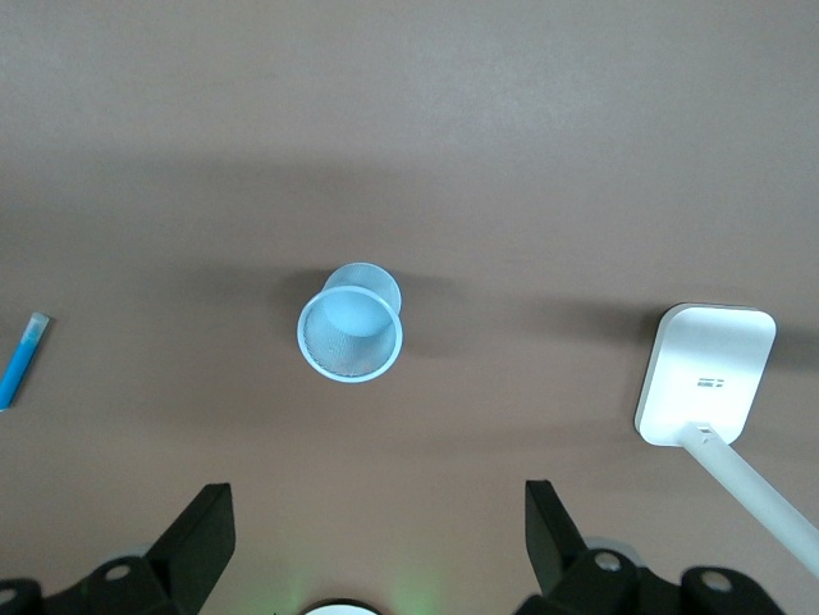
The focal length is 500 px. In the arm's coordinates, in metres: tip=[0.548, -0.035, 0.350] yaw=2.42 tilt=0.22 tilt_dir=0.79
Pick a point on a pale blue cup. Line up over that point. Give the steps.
Pale blue cup: at (349, 332)
Where the gripper would land: (402, 251)
Offset right in the image: about -0.056 m
Offset up in the image: about -0.084 m
Image right, in the arm's axes = (cos(yaw), sin(yaw)) = (cos(2.42), sin(2.42)) = (-0.751, 0.661)
Image up, in the arm's axes = (-sin(yaw), cos(yaw)) = (-0.661, -0.751)
Move = offset right * image right + offset up * image up = -0.056 * (-0.751, 0.661) + (-0.084) * (-0.661, -0.751) = (0.098, 0.026) m
Goal = tip + move = (0.548, -0.035) + (0.098, 0.026) = (0.646, -0.009) m
Length of the move = sqrt(0.098^2 + 0.026^2) = 0.101 m
Already lined up (within 0.02 m)? 0.101 >= 0.02, so no
